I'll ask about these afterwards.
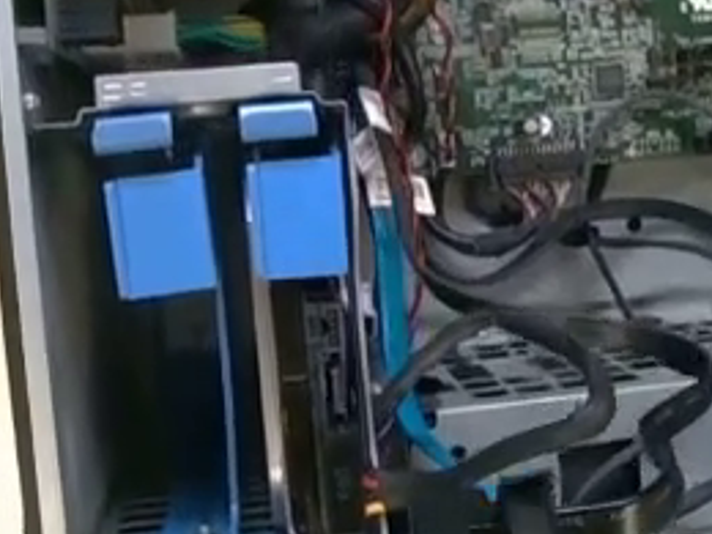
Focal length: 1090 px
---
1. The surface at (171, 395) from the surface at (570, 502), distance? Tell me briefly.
About 14.1 cm apart.
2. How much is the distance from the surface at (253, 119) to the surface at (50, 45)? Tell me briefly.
It comes to 5.1 cm.
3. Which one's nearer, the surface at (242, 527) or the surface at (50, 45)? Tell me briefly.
That would be the surface at (50, 45).
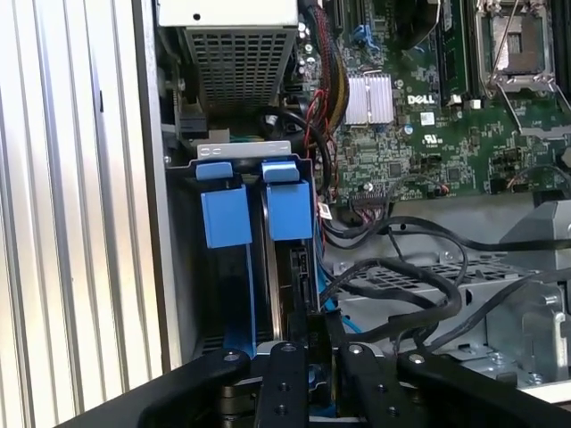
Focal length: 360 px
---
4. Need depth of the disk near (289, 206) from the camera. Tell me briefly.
Estimated at 16.8 cm.
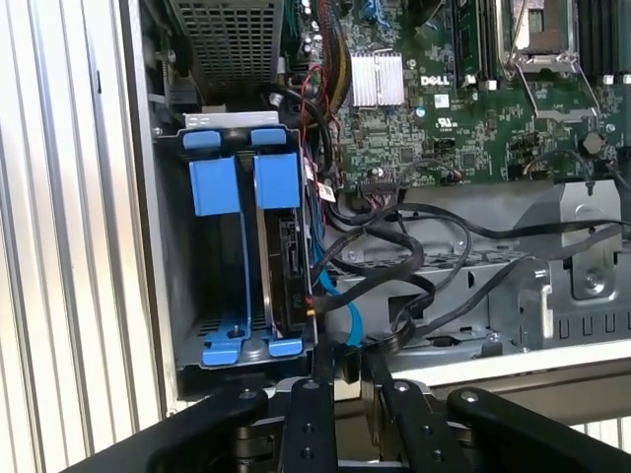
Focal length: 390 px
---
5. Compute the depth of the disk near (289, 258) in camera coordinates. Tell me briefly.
I'd estimate 19.6 cm.
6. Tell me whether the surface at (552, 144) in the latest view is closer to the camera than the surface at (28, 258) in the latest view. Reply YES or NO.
NO.
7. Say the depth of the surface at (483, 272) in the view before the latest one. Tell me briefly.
27.4 cm.
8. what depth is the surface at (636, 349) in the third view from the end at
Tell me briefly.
33.6 cm from the camera.
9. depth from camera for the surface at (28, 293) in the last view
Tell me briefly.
I'd say 30.7 cm.
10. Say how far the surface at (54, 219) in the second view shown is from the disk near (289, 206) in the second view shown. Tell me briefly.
About 22.5 cm.
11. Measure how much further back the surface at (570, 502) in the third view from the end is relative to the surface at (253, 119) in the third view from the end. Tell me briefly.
It's 7.5 cm farther away.
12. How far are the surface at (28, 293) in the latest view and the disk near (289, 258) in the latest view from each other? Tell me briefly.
Best guess: 24.4 cm.
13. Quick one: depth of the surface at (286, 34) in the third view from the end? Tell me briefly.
The surface at (286, 34) in the third view from the end sits about 31.2 cm away.
